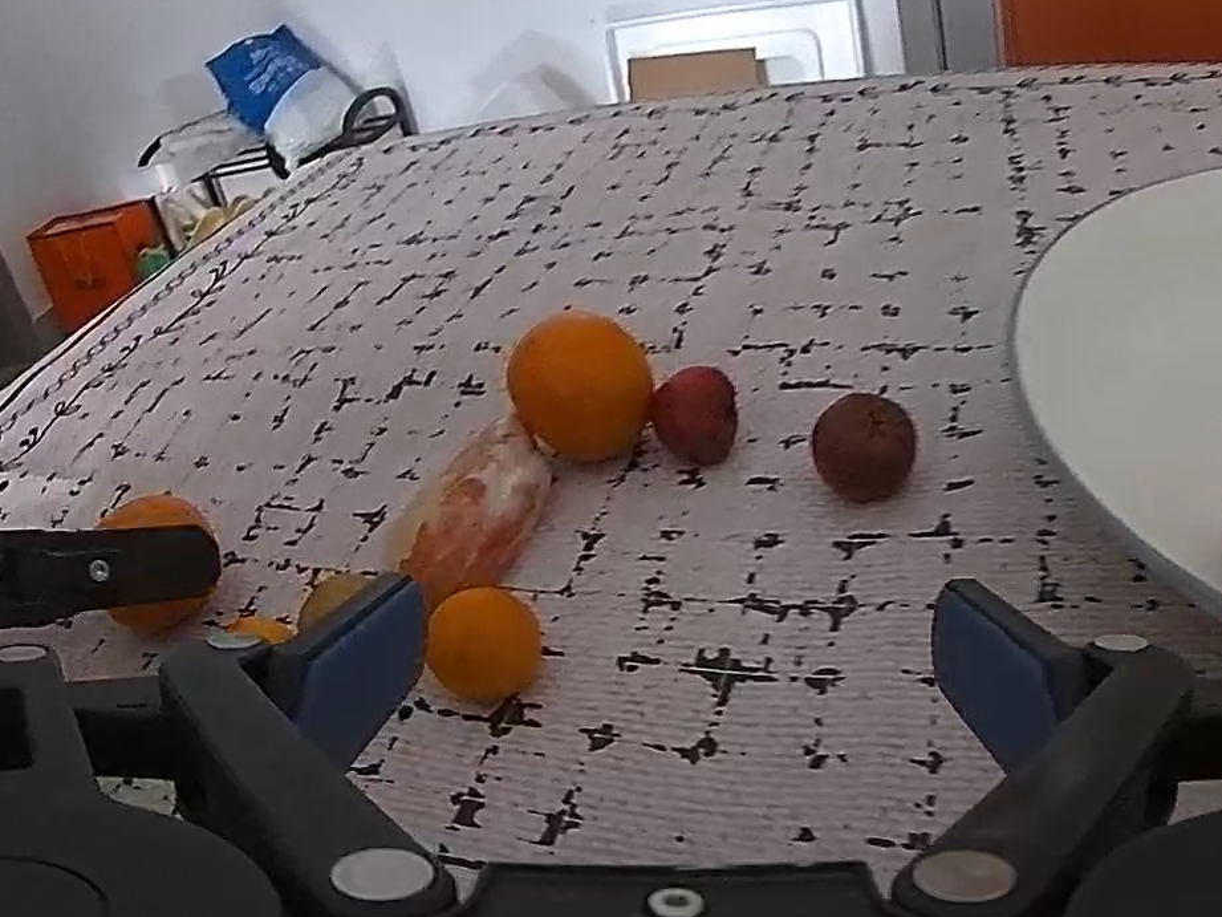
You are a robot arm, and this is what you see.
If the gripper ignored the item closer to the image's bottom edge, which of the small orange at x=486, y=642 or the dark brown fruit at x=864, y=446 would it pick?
The dark brown fruit
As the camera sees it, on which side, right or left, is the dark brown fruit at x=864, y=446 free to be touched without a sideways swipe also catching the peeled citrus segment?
Right
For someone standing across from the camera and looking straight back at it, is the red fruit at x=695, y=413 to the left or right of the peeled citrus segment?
Left
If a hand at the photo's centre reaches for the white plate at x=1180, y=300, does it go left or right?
Right
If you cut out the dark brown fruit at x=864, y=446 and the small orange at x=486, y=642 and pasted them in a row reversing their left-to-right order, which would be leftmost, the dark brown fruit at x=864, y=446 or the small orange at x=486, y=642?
The dark brown fruit
